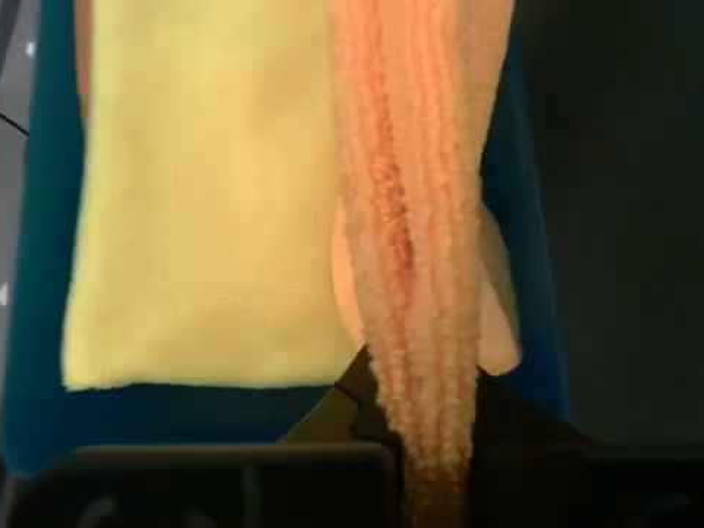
- What's the range from the camera to the bin located at (35, 426)?
- approx. 17.1 cm
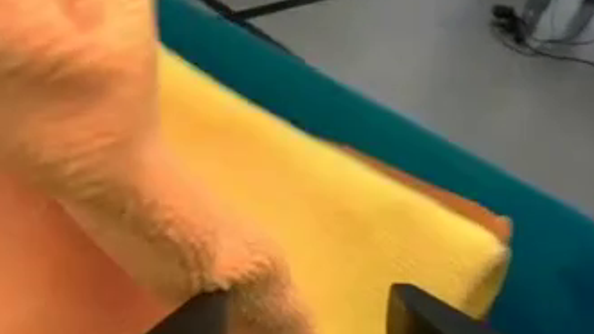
- What's the range from the camera to the yellow towel located at (356, 250)?
- approx. 15.2 cm
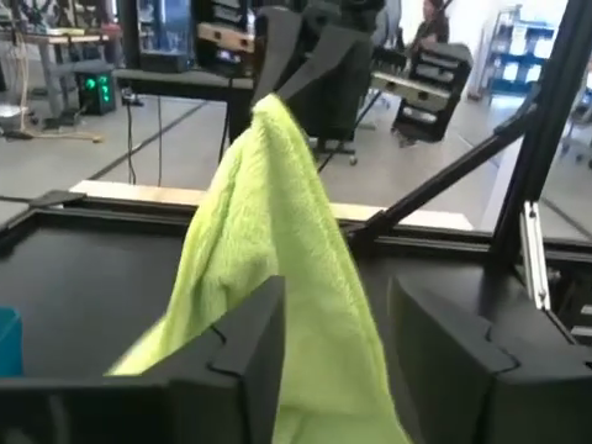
- What's the range from the camera to the towel located at (274, 234)?
- approx. 14.0 cm
